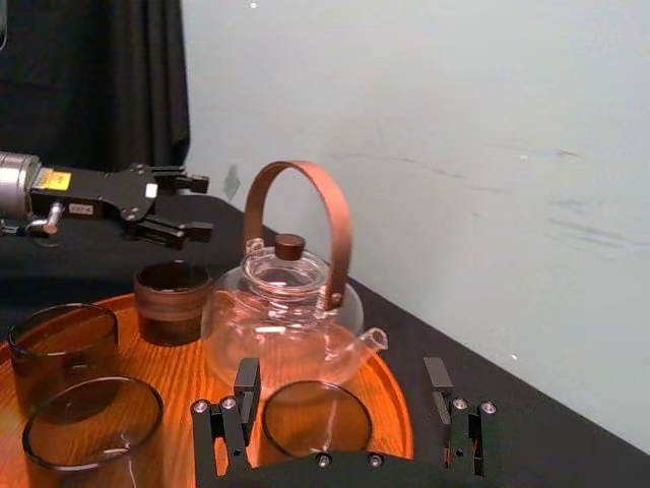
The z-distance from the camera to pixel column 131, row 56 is ninety-two centimetres.
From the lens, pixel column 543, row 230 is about thirty-eight centimetres away.
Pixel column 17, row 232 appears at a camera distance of thirty-seven centimetres.
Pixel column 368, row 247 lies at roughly fifty-seven centimetres from the camera.
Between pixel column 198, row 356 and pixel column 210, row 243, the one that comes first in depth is pixel column 198, row 356.
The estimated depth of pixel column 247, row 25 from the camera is seventy-five centimetres.
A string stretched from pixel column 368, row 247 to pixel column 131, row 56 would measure seventy-six centimetres.
